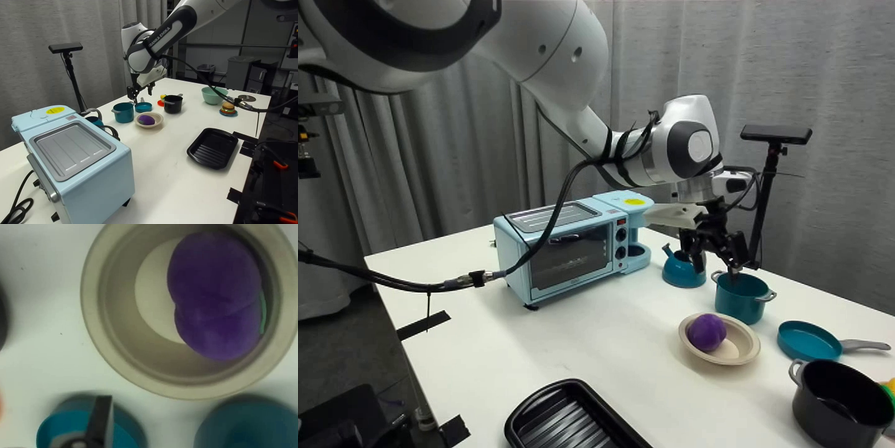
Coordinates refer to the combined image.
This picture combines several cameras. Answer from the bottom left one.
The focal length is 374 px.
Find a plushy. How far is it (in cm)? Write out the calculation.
Location: (215, 295)
Endpoints: (208, 231), (224, 360)
Size in pixels = sqrt((224 - 208)^2 + (360 - 231)^2) = 130 px
Physical size: about 8.4 cm
Distance from the camera = focal length * physical size / size in pixels = 374 * 8.4 / 130 = 24.2 cm
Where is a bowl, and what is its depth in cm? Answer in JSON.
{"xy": [116, 300], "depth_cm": 29.4}
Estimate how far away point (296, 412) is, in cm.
32.6
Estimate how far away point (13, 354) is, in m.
0.373
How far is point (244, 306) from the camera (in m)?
0.227
